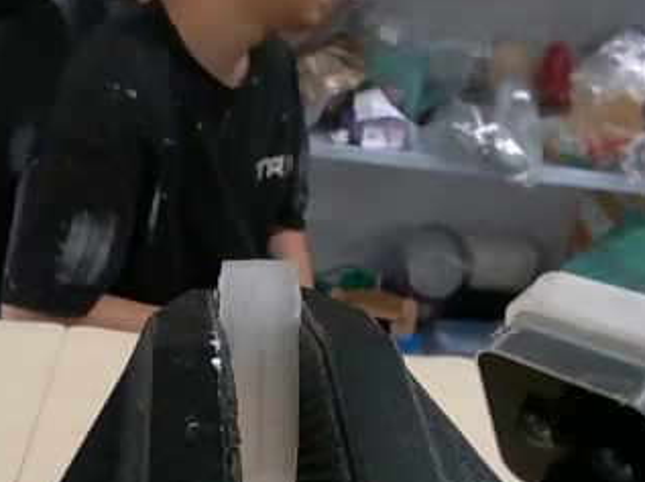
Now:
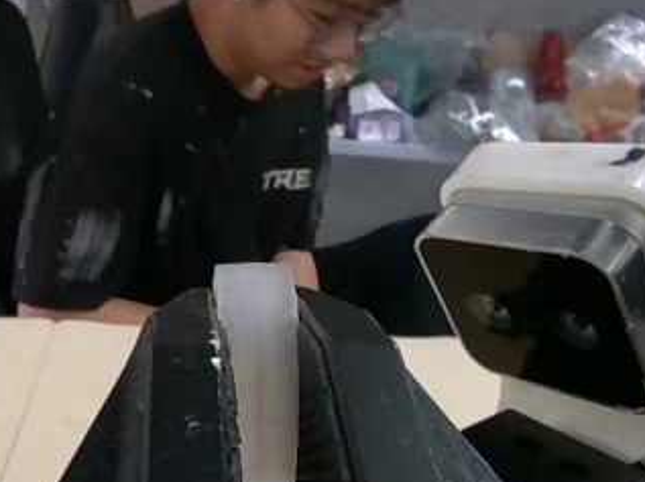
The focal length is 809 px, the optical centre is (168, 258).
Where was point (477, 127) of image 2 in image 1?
[480, 138]
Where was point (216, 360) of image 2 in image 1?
on the gripper
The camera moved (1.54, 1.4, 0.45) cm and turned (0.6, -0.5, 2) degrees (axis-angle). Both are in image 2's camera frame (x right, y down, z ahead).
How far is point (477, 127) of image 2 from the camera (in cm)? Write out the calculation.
In image 1: (480, 138)
Lens distortion: small
With the camera's turn undone = (480, 138) rotated by (-0.6, 0.5, -2) degrees = (483, 135)
Shift in y = 135 - 127 = 8 px, too small to triangulate
Depth by eye ~ 143.5 cm
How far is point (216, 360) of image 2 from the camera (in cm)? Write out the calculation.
In image 1: it moves with the camera, so can't triangulate
Depth by eye ~ 8.1 cm
